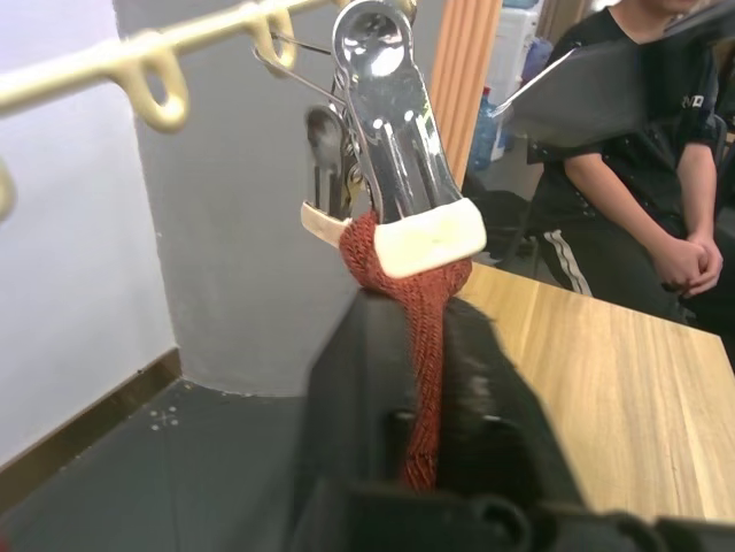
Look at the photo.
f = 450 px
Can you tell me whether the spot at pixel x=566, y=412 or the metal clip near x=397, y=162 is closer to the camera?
metal clip near x=397, y=162
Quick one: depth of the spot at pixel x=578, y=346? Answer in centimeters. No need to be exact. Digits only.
41
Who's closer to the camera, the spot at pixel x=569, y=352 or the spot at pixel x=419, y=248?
spot at pixel x=419, y=248
